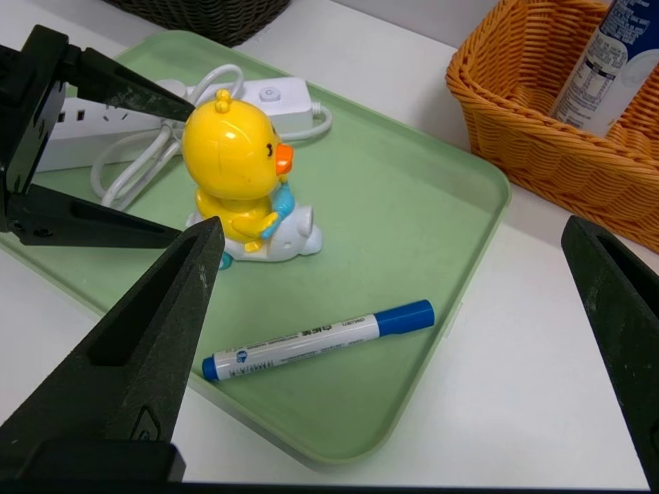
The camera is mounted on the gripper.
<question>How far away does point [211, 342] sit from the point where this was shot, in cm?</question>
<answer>About 28.5 cm.</answer>
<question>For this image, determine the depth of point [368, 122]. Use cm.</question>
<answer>Approximately 40.3 cm.</answer>
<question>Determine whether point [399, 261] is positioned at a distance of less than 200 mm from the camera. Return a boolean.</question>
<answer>False</answer>
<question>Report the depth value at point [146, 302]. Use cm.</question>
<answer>About 9.0 cm from the camera.</answer>
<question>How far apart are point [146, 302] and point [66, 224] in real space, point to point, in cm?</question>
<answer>They're about 15.8 cm apart.</answer>
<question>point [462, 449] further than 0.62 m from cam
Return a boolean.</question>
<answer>False</answer>
